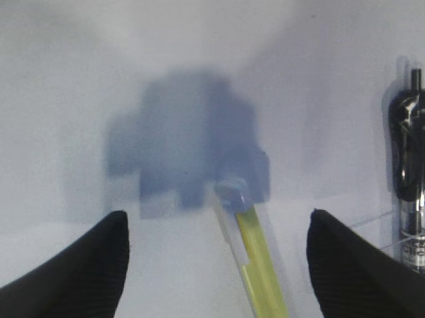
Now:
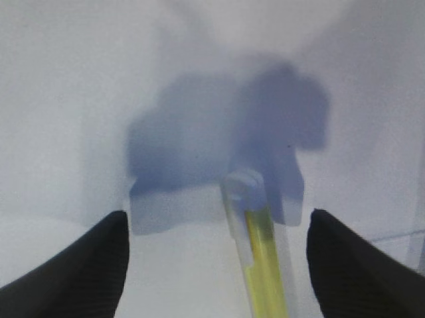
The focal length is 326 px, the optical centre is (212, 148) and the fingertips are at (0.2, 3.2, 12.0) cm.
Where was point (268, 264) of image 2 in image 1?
[262, 260]
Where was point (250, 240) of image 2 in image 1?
[243, 239]
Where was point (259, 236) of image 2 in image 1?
[250, 235]
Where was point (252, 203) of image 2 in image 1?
[240, 205]
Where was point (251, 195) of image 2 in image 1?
[238, 198]
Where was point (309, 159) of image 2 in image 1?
[282, 161]
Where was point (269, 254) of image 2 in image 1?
[262, 250]
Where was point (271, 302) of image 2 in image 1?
[270, 297]
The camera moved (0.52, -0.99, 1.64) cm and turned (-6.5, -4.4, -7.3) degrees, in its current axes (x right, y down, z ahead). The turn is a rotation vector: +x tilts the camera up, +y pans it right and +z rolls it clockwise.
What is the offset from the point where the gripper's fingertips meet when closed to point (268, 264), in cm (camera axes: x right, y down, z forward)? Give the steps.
In image 1: (262, 260)
Lens distortion: small
Without the rotation = (262, 260) rotated by (6.5, 4.4, 7.3) degrees = (274, 228)
Disparity in y = 228 - 264 = -36 px
Pixels from centre = 228 - 148 = 80 px
Depth = (focal length * move down - pixels from centre * move ahead) / disparity = (326 * (-0.99) - 80 * 1.64) / (-36) = (-322.74 - 131.2) / (-36) = -453.94 / (-36) = 12.6 cm
Right of the camera = (x - centre x) * depth / focal length = (268 - 212) * 12.6 / 326 = 2.2 cm
Down from the camera = (y - centre y) * depth / focal length = (264 - 148) * 12.6 / 326 = 4.5 cm
Offset = (right, down, depth) - fingertips = (2.2, 4.5, 12.6) - (0.2, 3.2, 12.0) = (2.0, 1.3, 0.6) cm
Is that point where the fingertips would close? maybe
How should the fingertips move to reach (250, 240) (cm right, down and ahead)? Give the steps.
In image 1: (243, 239)
Lens distortion: small
Without the rotation = (243, 239) rotated by (6.5, 4.4, 7.3) degrees = (258, 206)
Disparity in y = 206 - 240 = -34 px
Pixels from centre = 206 - 148 = 58 px
Depth = (focal length * move down - pixels from centre * move ahead) / disparity = (326 * (-0.99) - 58 * 1.64) / (-34) = (-322.74 - 95.12) / (-34) = -417.86 / (-34) = 12.3 cm
Right of the camera = (x - centre x) * depth / focal length = (250 - 212) * 12.3 / 326 = 1.4 cm
Down from the camera = (y - centre y) * depth / focal length = (240 - 148) * 12.3 / 326 = 3.5 cm
Offset = (right, down, depth) - fingertips = (1.4, 3.5, 12.3) - (0.2, 3.2, 12.0) = (1.2, 0.3, 0.3) cm
Is that point where the fingertips would close? yes
